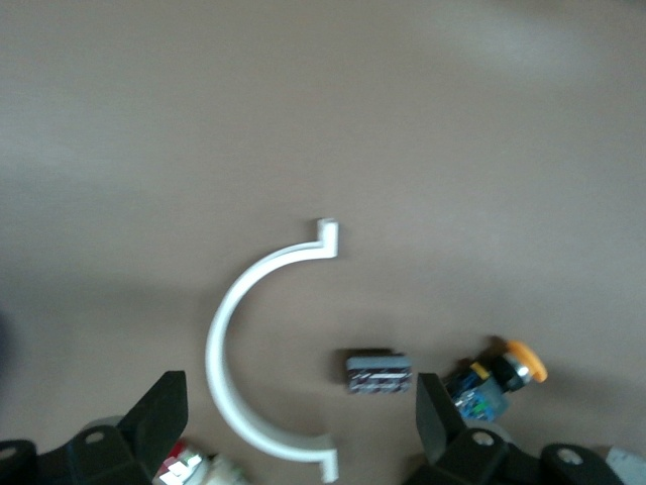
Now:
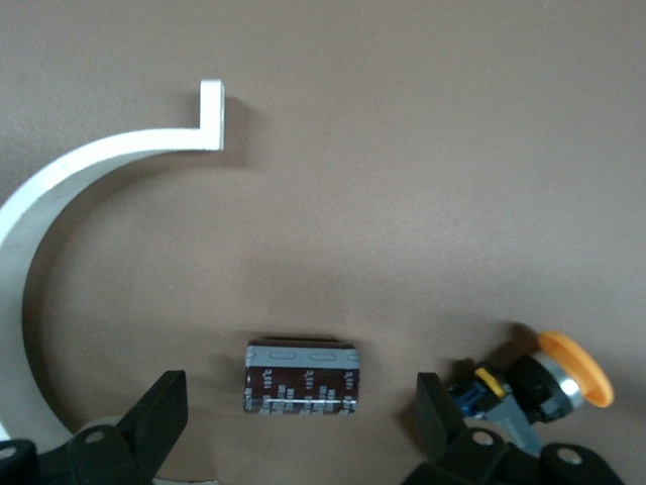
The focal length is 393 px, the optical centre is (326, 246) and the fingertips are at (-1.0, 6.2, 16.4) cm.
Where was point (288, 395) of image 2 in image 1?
[371, 383]
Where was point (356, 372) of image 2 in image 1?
[407, 368]
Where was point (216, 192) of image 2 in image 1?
[327, 273]
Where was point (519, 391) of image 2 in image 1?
[495, 374]
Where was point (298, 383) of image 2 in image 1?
[376, 376]
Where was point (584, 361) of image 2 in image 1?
[532, 356]
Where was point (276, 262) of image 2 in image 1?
[359, 308]
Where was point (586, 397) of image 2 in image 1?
[532, 377]
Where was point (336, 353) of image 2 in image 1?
[396, 358]
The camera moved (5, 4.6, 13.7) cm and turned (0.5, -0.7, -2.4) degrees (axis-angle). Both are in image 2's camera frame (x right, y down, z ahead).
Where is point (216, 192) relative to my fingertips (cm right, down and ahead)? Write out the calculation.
Same point in image 1: (327, 273)
Lens distortion: small
Without the rotation = (327, 273) rotated by (-0.5, 0.7, 2.4) degrees = (331, 277)
Parallax in x = 331 - 216 = 115 px
Pixels from centre = 331 - 326 = 5 px
Depth = (focal length * move right - pixels from centre * move ahead) / parallax = (393 * 5 - 5 * 13.7) / 115 = (1965 - 68.5) / 115 = 1896.5 / 115 = 16.5 cm
Right of the camera = (x - centre x) * depth / focal length = (216 - 326) * 16.5 / 393 = -4.6 cm
Down from the camera = (y - centre y) * depth / focal length = (192 - 246) * 16.5 / 393 = -2.3 cm
Offset = (right, down, depth) - fingertips = (-4.6, -2.3, 16.5) - (-1.0, 6.2, 16.4) = (-3.6, -8.5, 0.1) cm
Is that point where the fingertips would close? no
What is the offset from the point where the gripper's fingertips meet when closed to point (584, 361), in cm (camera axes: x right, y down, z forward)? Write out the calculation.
Same point in image 1: (532, 356)
Lens distortion: small
Without the rotation = (532, 356) rotated by (-0.5, 0.7, 2.4) degrees = (534, 369)
Parallax in x = 534 - 584 = -50 px
Pixels from centre = 534 - 326 = 208 px
Depth = (focal length * move right - pixels from centre * move ahead) / parallax = (393 * 5 - 208 * 13.7) / (-50) = (1965 - 2849.6) / (-50) = -884.6 / (-50) = 17.7 cm
Right of the camera ≈ 11.8 cm
Down from the camera ≈ 5.2 cm
Offset = (right, down, depth) - fingertips = (11.8, 5.2, 17.7) - (-1.0, 6.2, 16.4) = (12.8, -1.0, 1.3) cm
Is that point where the fingertips would close? no
